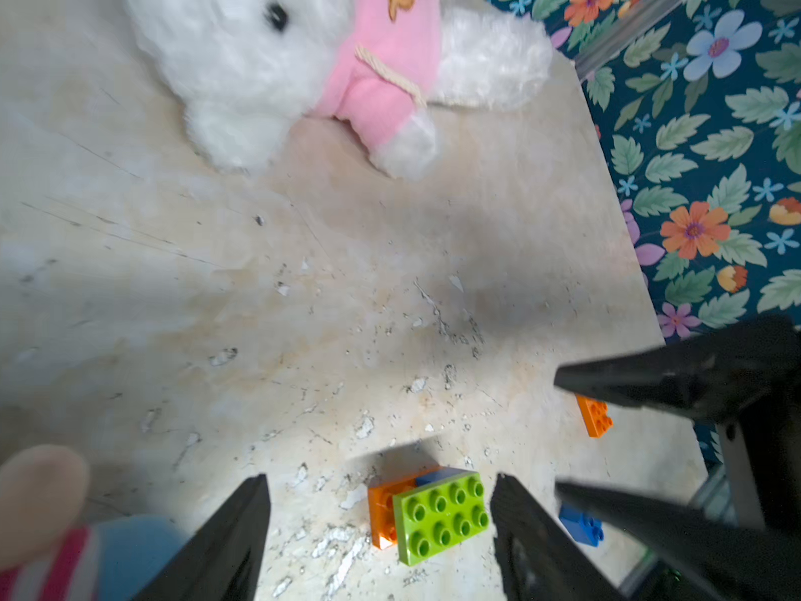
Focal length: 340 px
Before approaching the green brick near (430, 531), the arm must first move 2.6 centimetres right and 11.0 centimetres down.
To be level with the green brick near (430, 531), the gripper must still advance 5.5 centimetres.
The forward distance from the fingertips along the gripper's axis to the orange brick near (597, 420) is 21.1 centimetres.
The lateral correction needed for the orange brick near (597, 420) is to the right.
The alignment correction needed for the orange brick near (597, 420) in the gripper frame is 23.3 centimetres right and 18.6 centimetres down.
